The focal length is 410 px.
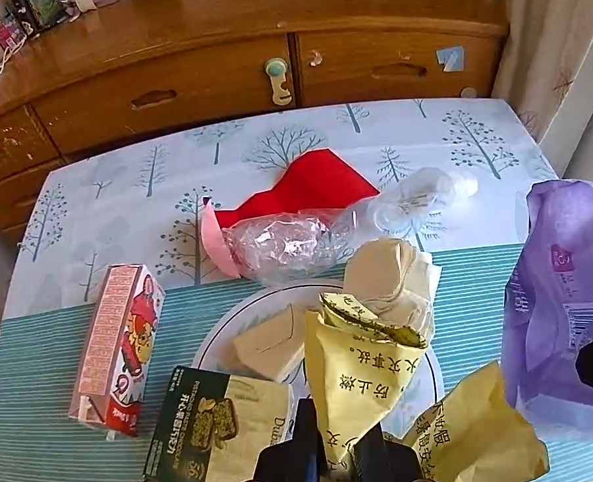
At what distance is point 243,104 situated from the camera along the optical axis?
26.50 inches

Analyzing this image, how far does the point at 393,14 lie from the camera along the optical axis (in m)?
0.54

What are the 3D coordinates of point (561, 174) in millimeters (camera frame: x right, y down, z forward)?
(478, -144, 628)

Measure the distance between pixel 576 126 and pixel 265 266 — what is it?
0.56m

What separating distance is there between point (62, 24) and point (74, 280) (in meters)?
0.88

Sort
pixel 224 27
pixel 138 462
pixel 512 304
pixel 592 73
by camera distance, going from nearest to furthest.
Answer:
pixel 512 304 < pixel 138 462 < pixel 592 73 < pixel 224 27

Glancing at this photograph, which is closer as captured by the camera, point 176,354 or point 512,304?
point 512,304

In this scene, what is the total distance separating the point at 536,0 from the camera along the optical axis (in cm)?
44.0

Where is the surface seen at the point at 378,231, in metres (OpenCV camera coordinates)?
(0.074, -0.010, 0.363)

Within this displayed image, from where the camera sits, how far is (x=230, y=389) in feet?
0.88

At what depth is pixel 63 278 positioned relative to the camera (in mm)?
397

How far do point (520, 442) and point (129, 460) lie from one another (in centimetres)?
29.5

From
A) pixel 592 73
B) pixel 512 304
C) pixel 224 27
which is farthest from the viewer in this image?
pixel 224 27

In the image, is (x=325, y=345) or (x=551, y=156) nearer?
(x=325, y=345)

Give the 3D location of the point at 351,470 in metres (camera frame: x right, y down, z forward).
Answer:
(0.013, 0.057, 0.089)

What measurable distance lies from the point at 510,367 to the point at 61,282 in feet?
1.41

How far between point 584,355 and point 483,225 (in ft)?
0.82

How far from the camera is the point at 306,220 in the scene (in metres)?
0.34

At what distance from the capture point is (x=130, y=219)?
1.415ft

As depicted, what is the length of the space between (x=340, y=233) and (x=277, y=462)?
0.27 m

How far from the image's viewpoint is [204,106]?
2.206 ft

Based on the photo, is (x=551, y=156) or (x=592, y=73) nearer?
(x=592, y=73)

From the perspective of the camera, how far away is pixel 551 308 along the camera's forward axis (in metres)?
0.15
